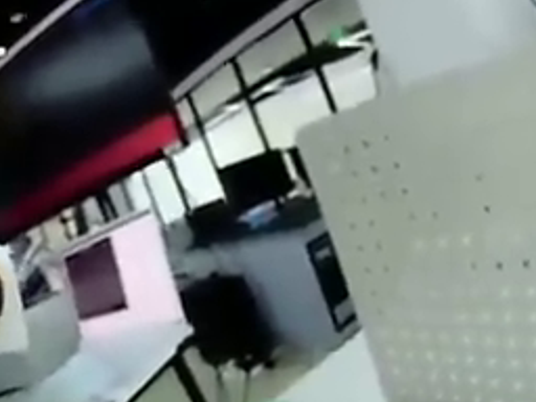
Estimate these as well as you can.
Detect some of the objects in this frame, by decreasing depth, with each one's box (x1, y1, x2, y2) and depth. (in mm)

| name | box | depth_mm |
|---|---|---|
| black computer monitor | [218, 151, 293, 214] | 3131 |
| black computer monitor | [186, 199, 237, 247] | 3116 |
| black office chair | [182, 274, 276, 371] | 2778 |
| black computer monitor | [65, 237, 128, 320] | 915 |

